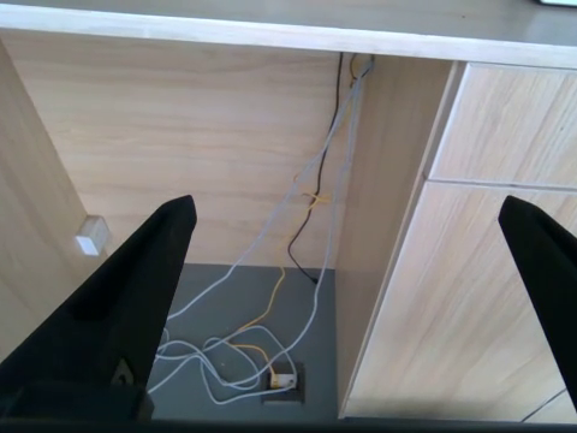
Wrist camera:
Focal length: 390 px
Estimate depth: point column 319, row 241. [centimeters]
126.8
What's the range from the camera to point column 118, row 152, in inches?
43.1
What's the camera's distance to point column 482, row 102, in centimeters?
31.1
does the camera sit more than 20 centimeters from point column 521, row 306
yes
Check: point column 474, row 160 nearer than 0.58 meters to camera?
yes
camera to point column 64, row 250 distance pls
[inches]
45.6
